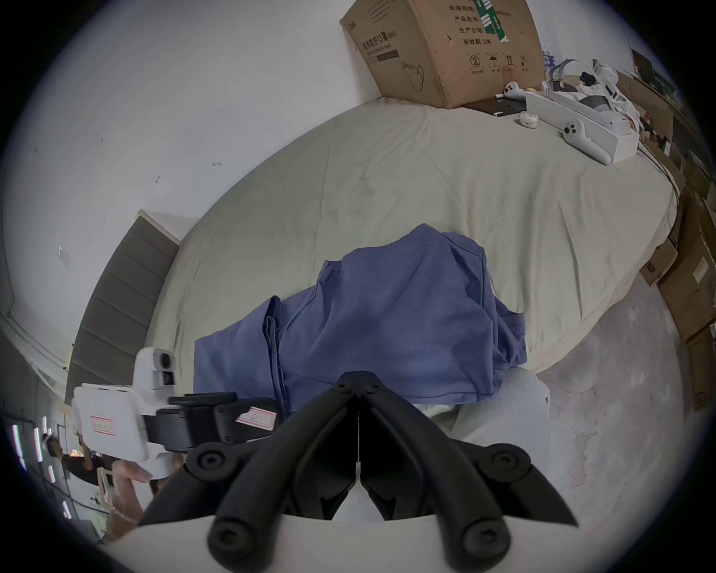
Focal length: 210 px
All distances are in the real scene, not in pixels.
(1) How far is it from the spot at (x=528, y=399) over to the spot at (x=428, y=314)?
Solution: Around 120 mm.
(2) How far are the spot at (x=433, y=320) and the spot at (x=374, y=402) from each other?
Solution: Around 107 mm.
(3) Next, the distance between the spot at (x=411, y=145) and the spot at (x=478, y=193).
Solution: Around 221 mm.
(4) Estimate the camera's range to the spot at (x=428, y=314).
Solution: Around 169 mm.
